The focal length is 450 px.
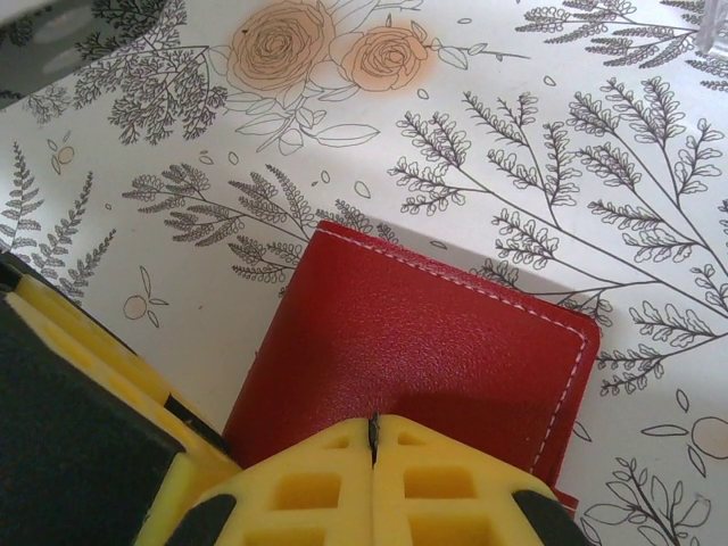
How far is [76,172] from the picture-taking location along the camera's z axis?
0.16 m

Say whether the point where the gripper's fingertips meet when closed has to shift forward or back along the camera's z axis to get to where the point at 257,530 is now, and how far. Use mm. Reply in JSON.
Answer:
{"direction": "back", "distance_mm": 37}

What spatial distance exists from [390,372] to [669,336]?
2.68 inches

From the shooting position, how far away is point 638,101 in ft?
0.41

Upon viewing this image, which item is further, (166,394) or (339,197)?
(339,197)

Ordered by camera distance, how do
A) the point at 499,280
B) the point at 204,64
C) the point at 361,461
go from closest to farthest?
the point at 361,461
the point at 499,280
the point at 204,64

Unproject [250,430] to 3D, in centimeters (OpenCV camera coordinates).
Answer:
(-2.9, 4.0, 11.1)

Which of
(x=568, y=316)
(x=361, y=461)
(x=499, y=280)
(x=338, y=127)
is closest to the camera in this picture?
(x=361, y=461)

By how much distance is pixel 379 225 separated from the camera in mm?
131

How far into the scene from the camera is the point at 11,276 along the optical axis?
3.47 inches

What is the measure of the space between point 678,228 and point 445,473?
0.09 m

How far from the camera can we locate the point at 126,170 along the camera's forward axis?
159 millimetres

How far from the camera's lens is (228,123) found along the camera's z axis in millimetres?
154

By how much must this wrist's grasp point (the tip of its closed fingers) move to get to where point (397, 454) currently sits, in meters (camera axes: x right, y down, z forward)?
(0.004, -0.005, -0.020)

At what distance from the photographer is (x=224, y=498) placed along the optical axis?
0.203 feet

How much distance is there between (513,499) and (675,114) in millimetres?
116

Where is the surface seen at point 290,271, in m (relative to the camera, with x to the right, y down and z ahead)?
(-0.023, 0.000, 0.133)

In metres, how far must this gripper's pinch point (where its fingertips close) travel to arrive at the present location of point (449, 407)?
0.02

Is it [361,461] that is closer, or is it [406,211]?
[361,461]

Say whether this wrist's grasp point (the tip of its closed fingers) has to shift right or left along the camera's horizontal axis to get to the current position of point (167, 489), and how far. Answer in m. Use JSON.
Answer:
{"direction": "left", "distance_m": 0.030}

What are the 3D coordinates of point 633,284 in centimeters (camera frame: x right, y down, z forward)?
(6.7, 0.3, 11.1)

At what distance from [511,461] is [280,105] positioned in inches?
5.04

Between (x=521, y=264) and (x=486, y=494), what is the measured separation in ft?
0.23

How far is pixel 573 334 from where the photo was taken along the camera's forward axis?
0.10 metres

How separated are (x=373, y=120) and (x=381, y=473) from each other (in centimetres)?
10.8

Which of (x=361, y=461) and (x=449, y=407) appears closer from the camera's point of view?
(x=361, y=461)

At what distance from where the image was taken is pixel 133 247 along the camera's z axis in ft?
0.49
